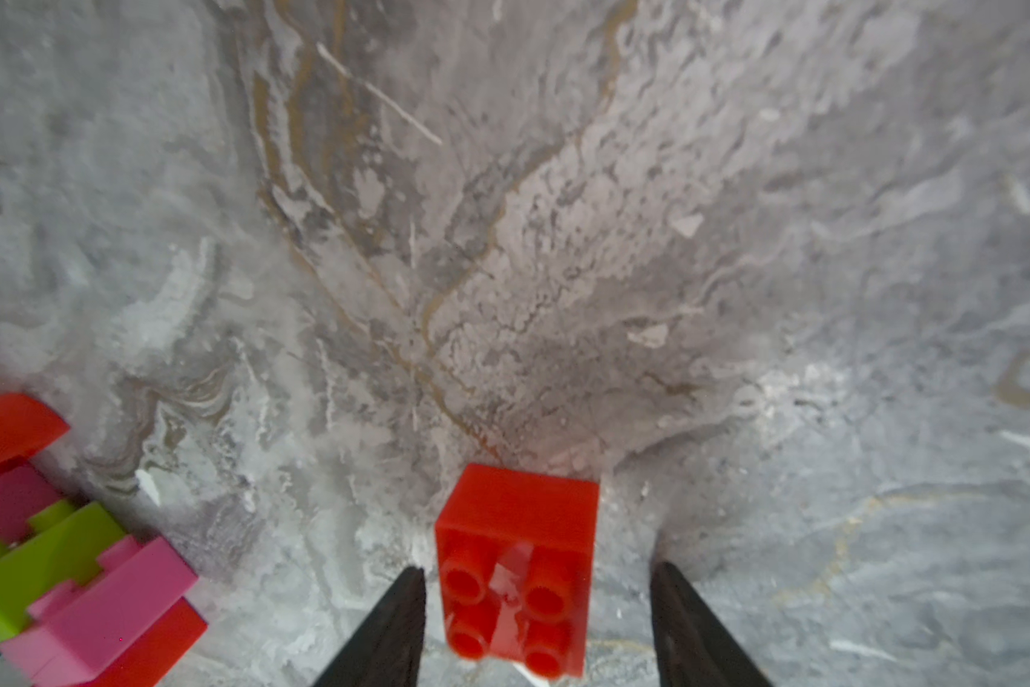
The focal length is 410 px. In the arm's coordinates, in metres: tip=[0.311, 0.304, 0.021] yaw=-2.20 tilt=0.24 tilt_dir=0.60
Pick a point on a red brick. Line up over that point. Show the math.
Red brick: at (519, 522)
Spot straight below the gripper: (545, 589)
Gap right in the picture ≈ -0.004 m
Gap up in the picture ≈ 0.022 m
Picture right, in the arm's axes = (cos(yaw), sin(yaw)) = (cos(-2.20), sin(-2.20)) = (-0.589, -0.808)
Picture up, in the arm's axes = (-sin(yaw), cos(yaw)) = (0.808, -0.589)
Move = gap right × picture right + gap up × picture up = -0.004 × (-0.589, -0.808) + 0.022 × (0.808, -0.589) = (0.020, -0.010) m
Target = tip + move = (0.311, 0.304) + (0.020, -0.010) = (0.331, 0.294) m
Length of the move = √(0.020² + (-0.010)²) = 0.022 m
Lined up before moving (within 0.02 m)? 0.022 ≥ 0.02, so no
